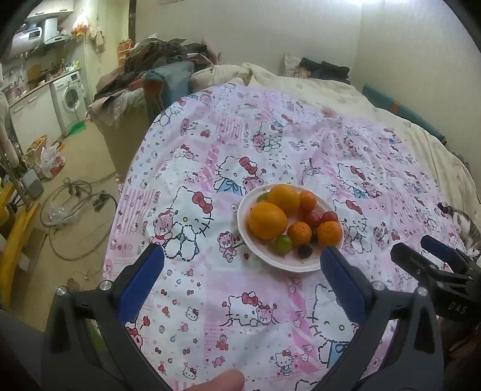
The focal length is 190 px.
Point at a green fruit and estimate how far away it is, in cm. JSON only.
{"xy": [281, 246], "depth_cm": 27.7}
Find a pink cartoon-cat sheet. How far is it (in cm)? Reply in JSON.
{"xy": [218, 310], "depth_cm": 20.3}
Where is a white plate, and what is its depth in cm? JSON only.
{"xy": [289, 262], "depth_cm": 26.9}
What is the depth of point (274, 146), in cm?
49.7
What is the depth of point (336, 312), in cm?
20.9
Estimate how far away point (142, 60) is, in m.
0.600
